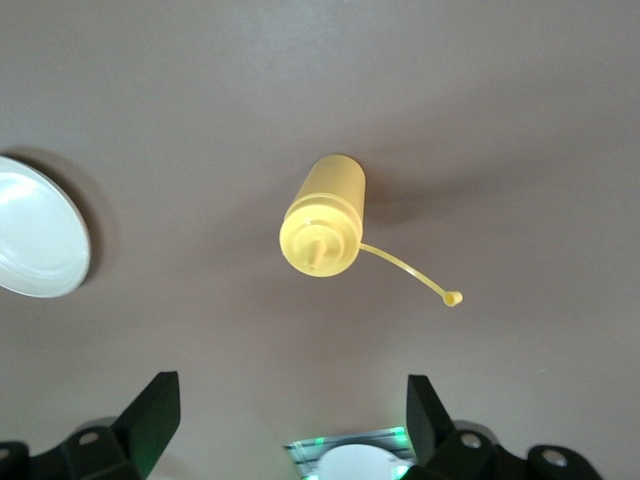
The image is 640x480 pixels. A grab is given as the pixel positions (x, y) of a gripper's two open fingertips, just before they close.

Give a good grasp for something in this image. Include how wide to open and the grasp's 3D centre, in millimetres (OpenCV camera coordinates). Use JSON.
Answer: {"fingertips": [[272, 216], [372, 246]], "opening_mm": 83, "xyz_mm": [0, -8, 309]}

